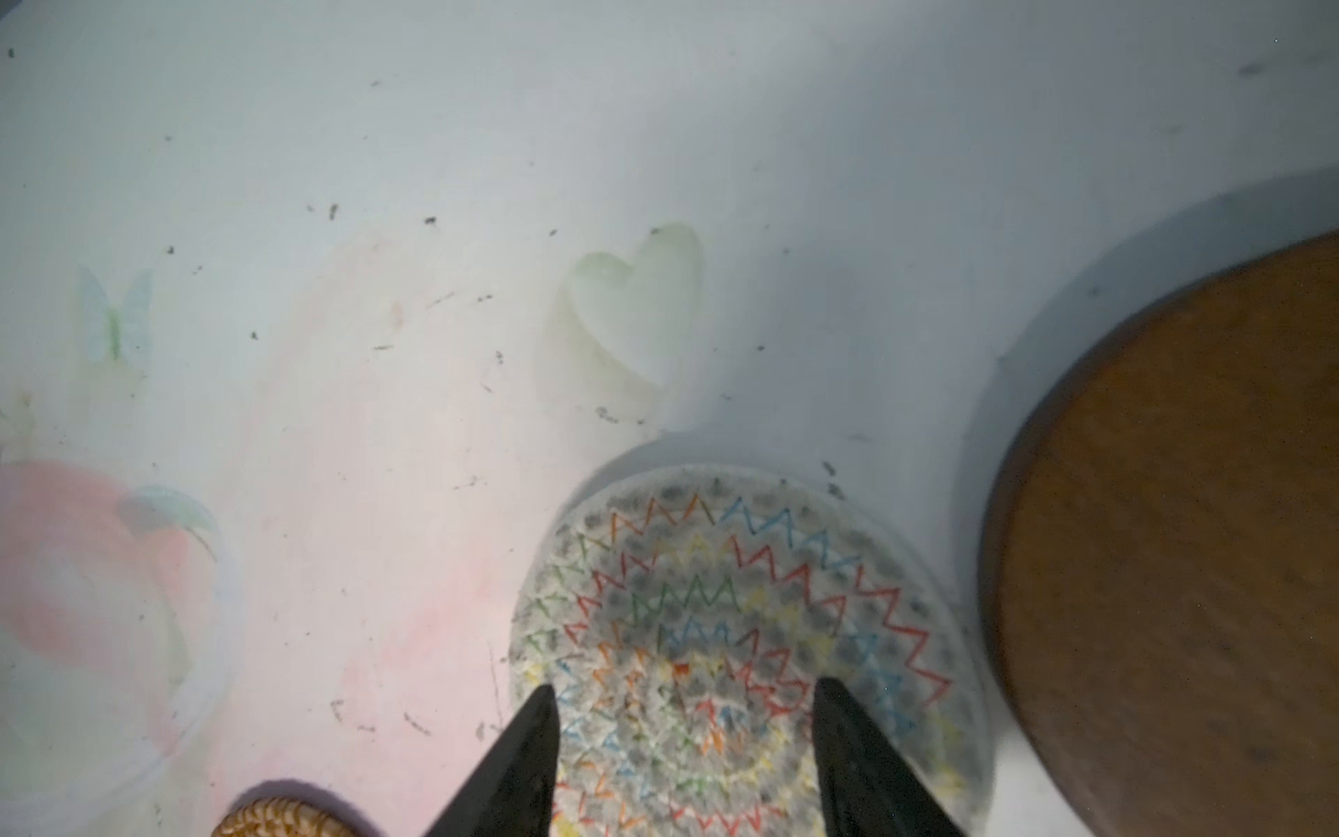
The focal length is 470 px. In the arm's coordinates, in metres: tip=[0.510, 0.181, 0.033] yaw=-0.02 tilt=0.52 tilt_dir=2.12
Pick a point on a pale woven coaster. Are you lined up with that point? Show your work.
Pale woven coaster: pixel (724, 637)
Where the gripper would land: (695, 668)
Offset right in the picture ~ 0.007 m
Offset up in the picture ~ 0.007 m
Picture right, in the arm's axes = (cos(yaw), sin(yaw)) = (cos(-0.02), sin(-0.02)) = (1.000, -0.020)
Picture up, in the arm's axes = (-sin(yaw), cos(yaw)) = (0.020, 1.000)
Move = offset right * picture right + offset up * picture up = 0.007 * (1.000, -0.020) + 0.007 * (0.020, 1.000) = (0.007, 0.007) m
Goal = tip + move = (0.510, 0.181) + (0.007, 0.007) = (0.517, 0.188) m
Length of the move = sqrt(0.007**2 + 0.007**2) = 0.010 m
Lined up (within 0.02 m)? 0.010 < 0.02, so yes
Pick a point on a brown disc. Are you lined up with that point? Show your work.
Brown disc: pixel (1174, 543)
Where the gripper would land: (695, 668)
Offset right in the picture ~ 0.082 m
Offset up in the picture ~ 0.035 m
Picture right, in the arm's axes = (cos(yaw), sin(yaw)) = (cos(-0.02), sin(-0.02)) = (1.000, -0.020)
Picture up, in the arm's axes = (-sin(yaw), cos(yaw)) = (0.020, 1.000)
Move = offset right * picture right + offset up * picture up = 0.082 * (1.000, -0.020) + 0.035 * (0.020, 1.000) = (0.083, 0.033) m
Goal = tip + move = (0.510, 0.181) + (0.083, 0.033) = (0.593, 0.214) m
Length of the move = sqrt(0.083**2 + 0.033**2) = 0.089 m
Lined up (within 0.02 m)? 0.089 >= 0.02, so no
